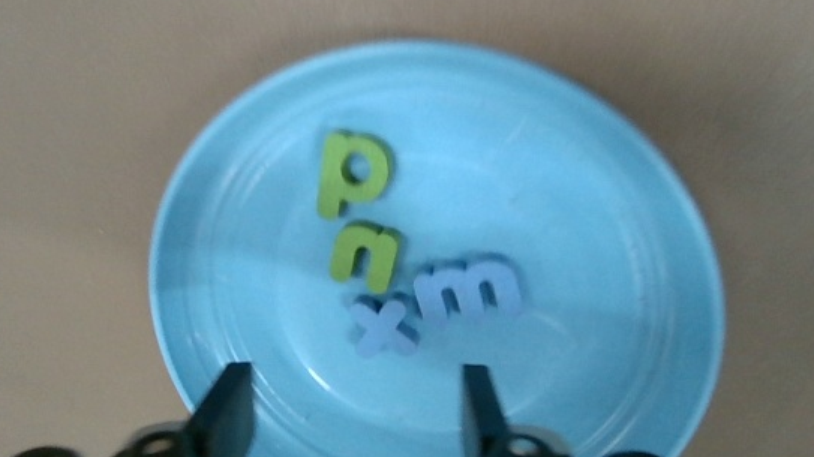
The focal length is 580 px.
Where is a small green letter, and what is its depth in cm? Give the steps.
Location: (342, 186)
Edges: (322, 173), (387, 181)
Apparent span = sqrt((387 - 322)^2 + (181 - 173)^2) = 65 px
Physical span ≈ 2.4 cm
Depth = focal length * physical span / apparent span = 580 * 2.4 / 65 = 21.4 cm
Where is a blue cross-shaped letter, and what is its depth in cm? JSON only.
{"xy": [384, 330], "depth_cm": 22.4}
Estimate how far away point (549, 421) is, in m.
0.226
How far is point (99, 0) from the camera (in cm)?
21.4
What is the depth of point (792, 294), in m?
0.202
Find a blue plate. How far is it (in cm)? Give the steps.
Location: (517, 168)
Edges: (171, 371), (684, 190)
Apparent span = sqrt((684 - 171)^2 + (371 - 190)^2) = 544 px
Physical span ≈ 19.4 cm
Depth = focal length * physical span / apparent span = 580 * 19.4 / 544 = 20.7 cm
